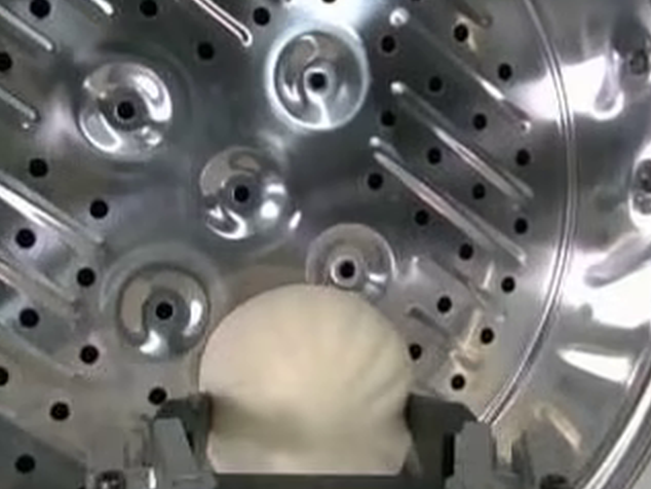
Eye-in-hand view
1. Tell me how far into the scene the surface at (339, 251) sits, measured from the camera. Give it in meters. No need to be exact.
Its depth is about 0.27 m.
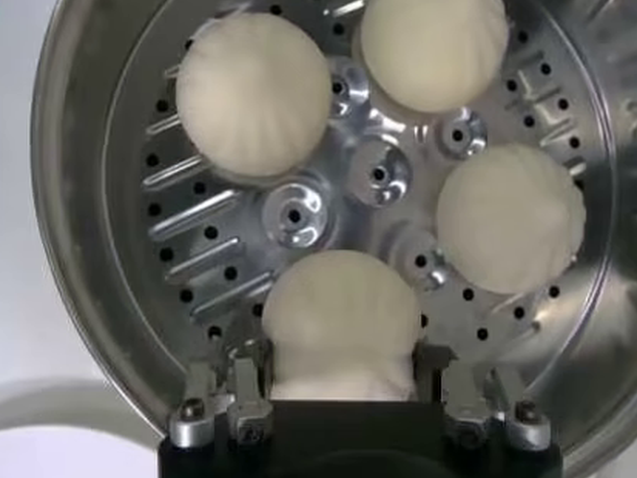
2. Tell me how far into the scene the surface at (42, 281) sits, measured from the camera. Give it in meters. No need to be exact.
Its depth is about 0.38 m.
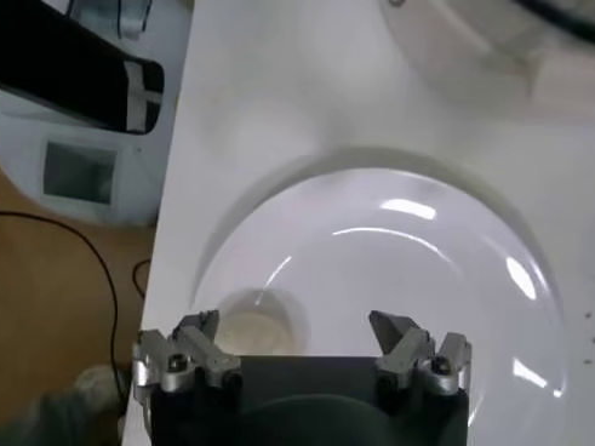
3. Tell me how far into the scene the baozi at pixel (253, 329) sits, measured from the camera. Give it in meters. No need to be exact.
Its depth is about 0.32 m.
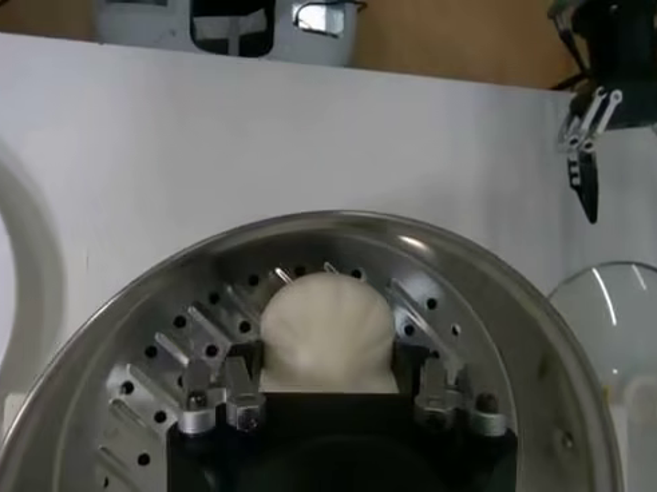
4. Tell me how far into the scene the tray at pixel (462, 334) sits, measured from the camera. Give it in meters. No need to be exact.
Its depth is about 0.29 m.
